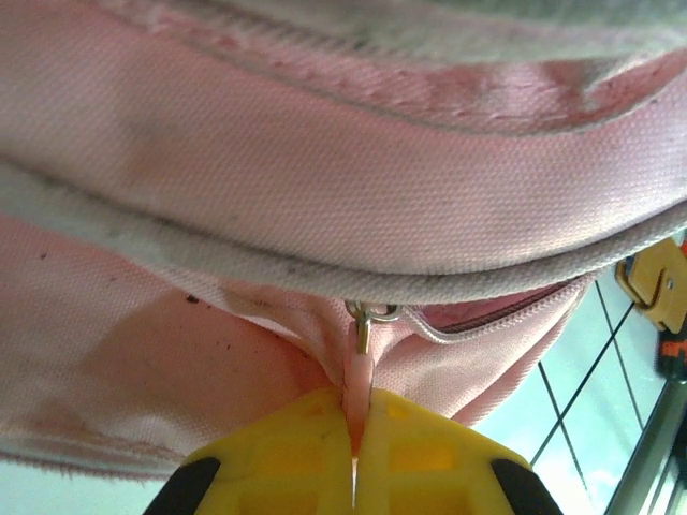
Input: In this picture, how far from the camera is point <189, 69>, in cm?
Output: Roughly 6.2 cm.
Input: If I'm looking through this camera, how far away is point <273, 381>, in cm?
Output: Maybe 10.1 cm.
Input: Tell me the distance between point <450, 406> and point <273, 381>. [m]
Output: The distance is about 0.048 m.
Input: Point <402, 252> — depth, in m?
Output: Depth: 0.068 m.
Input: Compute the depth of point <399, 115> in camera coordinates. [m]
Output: I'd estimate 0.066 m.
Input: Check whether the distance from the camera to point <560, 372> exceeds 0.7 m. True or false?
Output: false
